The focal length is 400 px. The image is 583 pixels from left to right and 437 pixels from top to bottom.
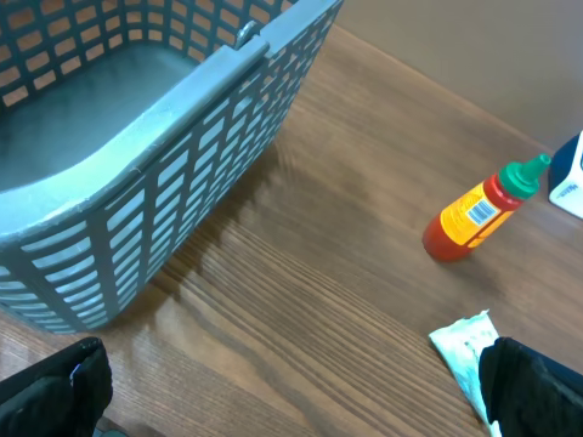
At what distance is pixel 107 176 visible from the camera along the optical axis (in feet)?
0.409

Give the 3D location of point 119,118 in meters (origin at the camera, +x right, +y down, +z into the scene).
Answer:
(-0.199, -0.116, 0.461)

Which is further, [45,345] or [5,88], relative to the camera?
[5,88]

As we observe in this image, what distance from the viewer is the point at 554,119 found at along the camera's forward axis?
0.694 m

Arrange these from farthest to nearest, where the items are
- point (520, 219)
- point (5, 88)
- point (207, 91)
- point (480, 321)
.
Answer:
point (520, 219), point (480, 321), point (5, 88), point (207, 91)

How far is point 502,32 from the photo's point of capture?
0.633m

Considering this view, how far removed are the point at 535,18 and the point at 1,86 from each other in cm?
72.2

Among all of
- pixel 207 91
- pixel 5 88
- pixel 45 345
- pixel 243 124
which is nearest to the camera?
pixel 207 91

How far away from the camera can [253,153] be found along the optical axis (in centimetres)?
41.5

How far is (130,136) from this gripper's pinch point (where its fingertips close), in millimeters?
93

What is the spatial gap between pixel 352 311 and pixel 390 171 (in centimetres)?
23.2

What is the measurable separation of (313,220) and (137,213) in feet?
1.016

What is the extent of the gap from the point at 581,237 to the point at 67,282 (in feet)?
2.333

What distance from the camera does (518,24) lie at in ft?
2.022

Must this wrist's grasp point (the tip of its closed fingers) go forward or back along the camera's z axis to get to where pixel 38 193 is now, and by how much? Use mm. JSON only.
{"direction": "forward", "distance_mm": 20}

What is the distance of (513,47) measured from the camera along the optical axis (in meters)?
0.643

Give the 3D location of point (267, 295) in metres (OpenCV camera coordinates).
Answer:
(-0.025, 0.082, 0.423)

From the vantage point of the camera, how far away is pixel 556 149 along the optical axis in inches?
28.58

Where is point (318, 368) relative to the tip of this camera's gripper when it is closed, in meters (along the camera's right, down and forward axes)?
(0.026, 0.117, 0.301)

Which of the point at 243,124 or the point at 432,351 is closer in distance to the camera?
the point at 243,124

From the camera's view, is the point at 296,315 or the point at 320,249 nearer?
the point at 296,315

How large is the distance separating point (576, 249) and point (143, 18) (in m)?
0.706

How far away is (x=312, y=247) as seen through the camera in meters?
0.471

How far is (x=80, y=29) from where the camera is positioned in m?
0.443

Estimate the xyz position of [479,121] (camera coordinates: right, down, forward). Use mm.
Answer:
(342, -176, 706)

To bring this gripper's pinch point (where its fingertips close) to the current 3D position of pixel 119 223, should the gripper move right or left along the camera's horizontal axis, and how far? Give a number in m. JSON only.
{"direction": "left", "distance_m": 0.081}

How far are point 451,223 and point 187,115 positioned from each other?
0.395m
